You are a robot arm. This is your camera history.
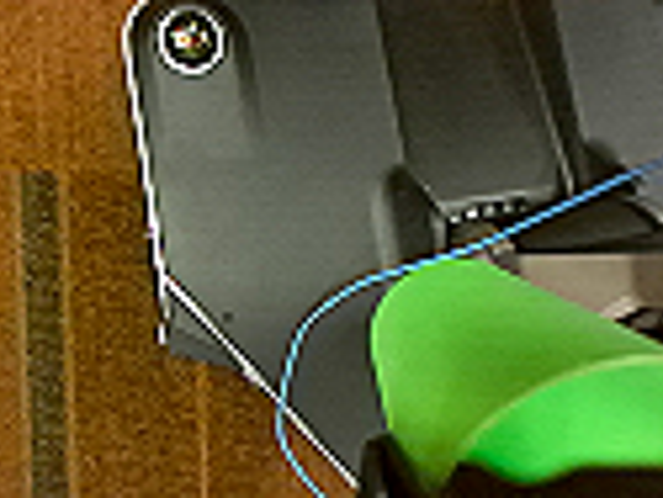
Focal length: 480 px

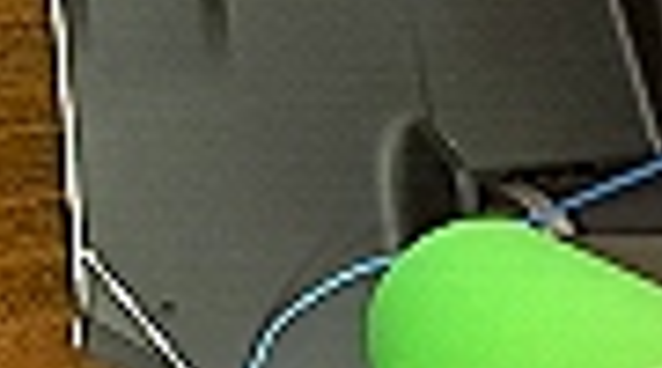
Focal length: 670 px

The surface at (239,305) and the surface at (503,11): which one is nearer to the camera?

surface at (239,305)

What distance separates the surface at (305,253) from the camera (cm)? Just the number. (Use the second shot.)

40.6

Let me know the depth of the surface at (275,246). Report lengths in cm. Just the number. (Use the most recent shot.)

40.3

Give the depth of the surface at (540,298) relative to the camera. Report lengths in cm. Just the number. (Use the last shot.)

13.2

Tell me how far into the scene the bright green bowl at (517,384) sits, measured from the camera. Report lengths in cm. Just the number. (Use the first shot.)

11.1

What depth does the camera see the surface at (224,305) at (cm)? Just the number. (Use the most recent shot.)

39.1

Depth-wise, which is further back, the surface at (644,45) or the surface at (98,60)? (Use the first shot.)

surface at (98,60)

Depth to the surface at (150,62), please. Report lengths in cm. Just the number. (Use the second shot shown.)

40.3

